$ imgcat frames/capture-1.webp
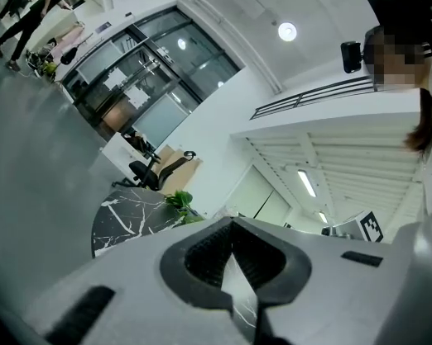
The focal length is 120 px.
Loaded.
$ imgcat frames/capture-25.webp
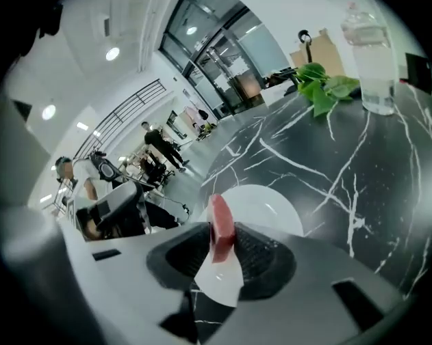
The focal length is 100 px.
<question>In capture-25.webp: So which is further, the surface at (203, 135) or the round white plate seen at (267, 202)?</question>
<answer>the surface at (203, 135)</answer>
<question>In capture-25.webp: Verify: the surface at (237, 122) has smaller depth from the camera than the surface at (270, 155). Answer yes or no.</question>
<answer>no</answer>
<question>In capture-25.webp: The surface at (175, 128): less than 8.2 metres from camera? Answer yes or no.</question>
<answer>yes</answer>
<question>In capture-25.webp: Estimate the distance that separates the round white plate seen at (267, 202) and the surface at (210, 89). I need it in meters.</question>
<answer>4.63 metres</answer>
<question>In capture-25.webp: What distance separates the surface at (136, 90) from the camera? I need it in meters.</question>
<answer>3.15 metres</answer>
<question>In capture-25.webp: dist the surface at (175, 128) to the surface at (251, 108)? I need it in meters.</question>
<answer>3.46 metres</answer>
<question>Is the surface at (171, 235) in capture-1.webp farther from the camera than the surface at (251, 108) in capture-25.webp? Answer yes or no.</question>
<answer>no</answer>
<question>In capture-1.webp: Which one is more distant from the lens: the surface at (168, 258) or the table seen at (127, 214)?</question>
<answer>the table seen at (127, 214)</answer>
